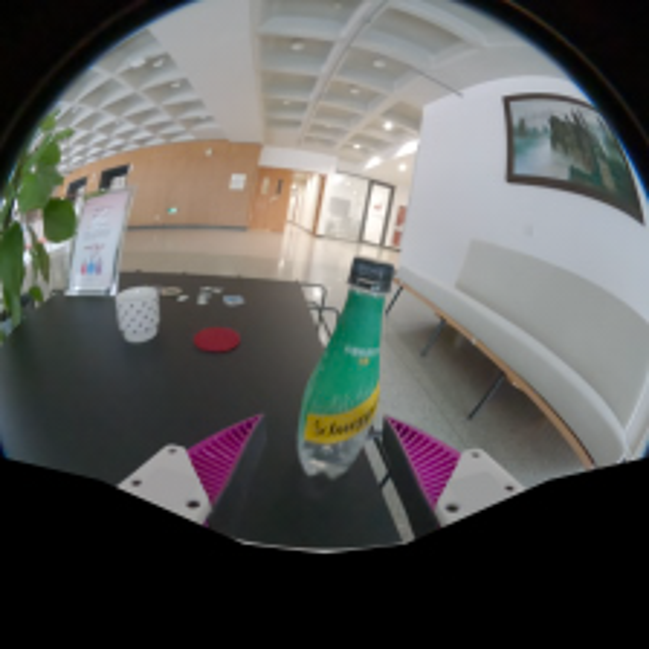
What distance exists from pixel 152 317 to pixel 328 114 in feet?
19.223

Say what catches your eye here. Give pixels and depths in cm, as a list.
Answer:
- white cup (137, 314): 35.0 cm
- green plastic bottle (349, 372): 18.3 cm
- red coaster (215, 340): 44.3 cm
- dark table (117, 392): 25.2 cm

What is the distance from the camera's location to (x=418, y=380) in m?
1.148

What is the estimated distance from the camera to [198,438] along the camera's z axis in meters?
0.240

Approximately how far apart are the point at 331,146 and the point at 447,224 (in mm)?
5397

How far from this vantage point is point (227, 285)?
0.749 meters

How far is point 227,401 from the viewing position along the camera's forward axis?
0.311 meters

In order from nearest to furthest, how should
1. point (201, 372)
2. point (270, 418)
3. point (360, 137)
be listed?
point (270, 418) < point (201, 372) < point (360, 137)

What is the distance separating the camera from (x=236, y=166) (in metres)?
6.044

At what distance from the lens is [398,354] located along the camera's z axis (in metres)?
1.391

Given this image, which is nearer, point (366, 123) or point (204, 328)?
point (204, 328)

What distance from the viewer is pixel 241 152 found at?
5894 millimetres

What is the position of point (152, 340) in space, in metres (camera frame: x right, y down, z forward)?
(-0.325, 0.031, 0.395)

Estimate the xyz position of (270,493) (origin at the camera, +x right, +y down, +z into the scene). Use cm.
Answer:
(-5.2, 16.4, 19.9)

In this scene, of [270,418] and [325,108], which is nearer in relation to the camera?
[270,418]

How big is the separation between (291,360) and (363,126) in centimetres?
560.1

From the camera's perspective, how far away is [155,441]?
21.2cm

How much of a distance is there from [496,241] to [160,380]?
246.0 centimetres
